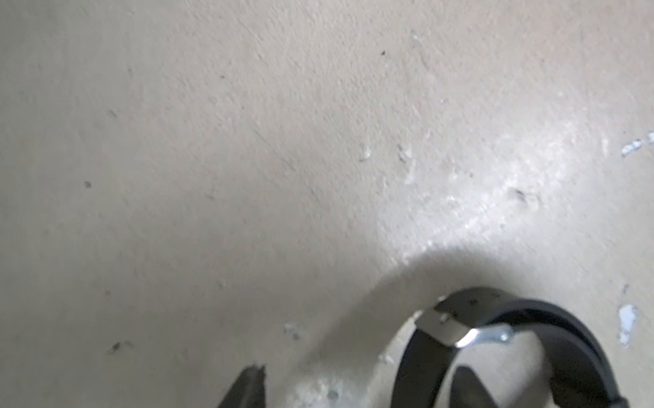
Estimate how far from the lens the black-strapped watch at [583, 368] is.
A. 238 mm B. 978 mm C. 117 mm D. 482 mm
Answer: C
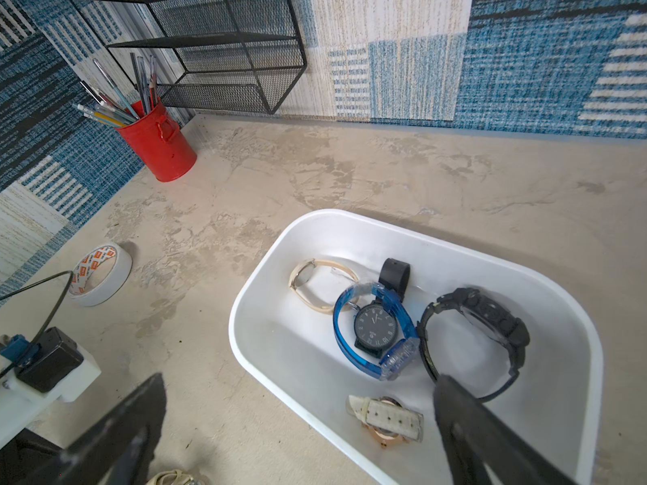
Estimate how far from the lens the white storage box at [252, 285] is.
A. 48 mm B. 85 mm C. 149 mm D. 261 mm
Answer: D
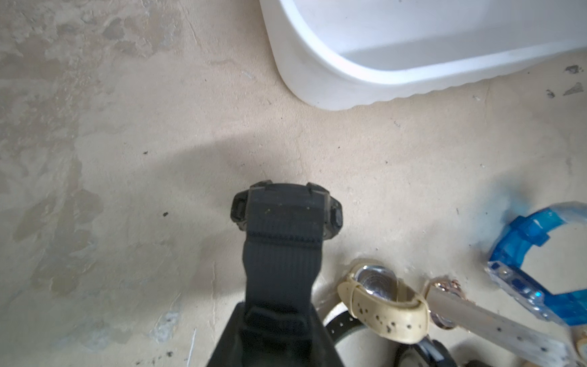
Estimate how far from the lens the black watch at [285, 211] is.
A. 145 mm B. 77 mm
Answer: B
